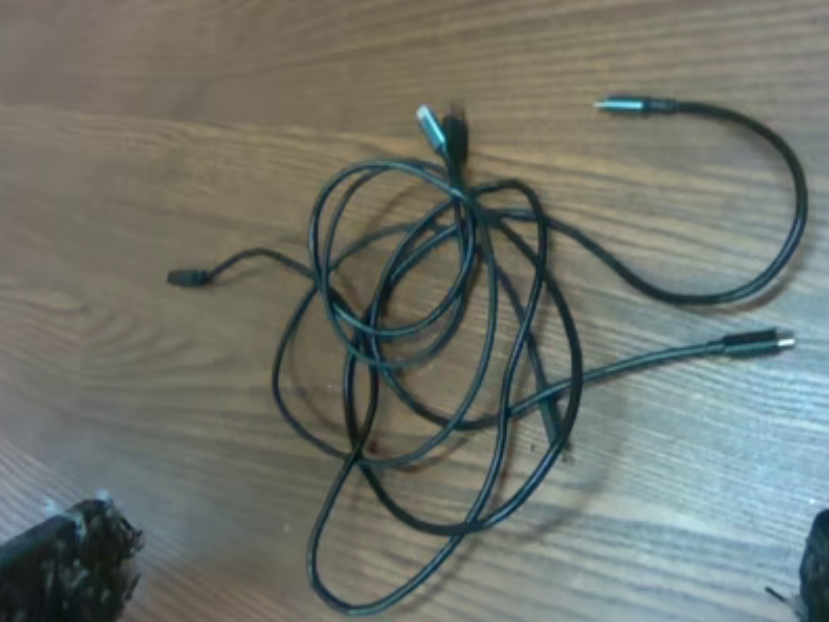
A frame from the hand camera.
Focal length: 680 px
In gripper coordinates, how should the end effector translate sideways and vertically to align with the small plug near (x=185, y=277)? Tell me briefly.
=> Shift 8.2 inches to the left and 4.7 inches down.
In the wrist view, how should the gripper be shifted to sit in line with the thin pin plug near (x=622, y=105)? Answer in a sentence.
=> Move the gripper 3.0 inches to the right and 0.4 inches up.
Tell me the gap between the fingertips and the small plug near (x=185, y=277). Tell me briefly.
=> It measures 17.3 inches.
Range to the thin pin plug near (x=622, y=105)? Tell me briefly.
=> It's 14.4 inches away.
